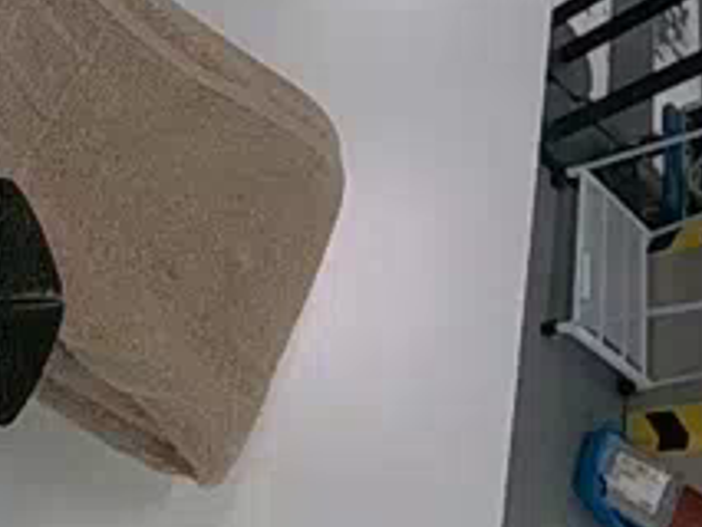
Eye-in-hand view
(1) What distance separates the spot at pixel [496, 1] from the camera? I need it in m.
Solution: 0.570 m
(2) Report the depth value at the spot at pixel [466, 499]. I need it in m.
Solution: 0.396 m
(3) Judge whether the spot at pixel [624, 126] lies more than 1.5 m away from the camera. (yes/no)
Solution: Yes
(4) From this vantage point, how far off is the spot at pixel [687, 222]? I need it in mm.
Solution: 2347 mm
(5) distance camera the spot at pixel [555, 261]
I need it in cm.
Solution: 211.4 cm
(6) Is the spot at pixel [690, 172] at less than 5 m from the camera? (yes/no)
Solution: Yes
